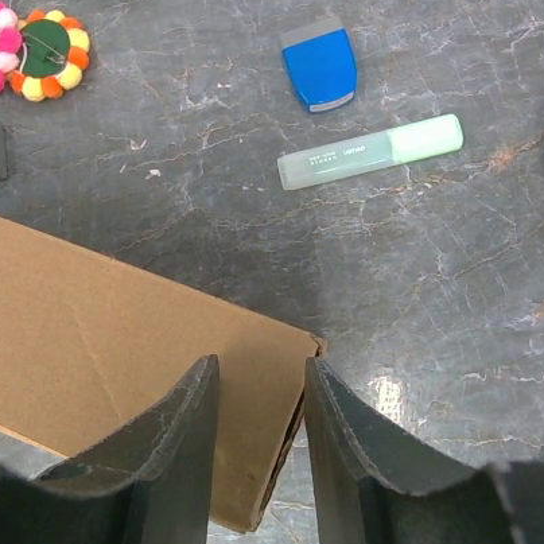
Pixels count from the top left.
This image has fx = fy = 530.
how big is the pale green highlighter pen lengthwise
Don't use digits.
one hundred fifteen millimetres

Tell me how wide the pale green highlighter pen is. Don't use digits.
twenty-two millimetres

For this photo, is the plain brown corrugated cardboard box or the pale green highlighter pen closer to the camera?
the plain brown corrugated cardboard box

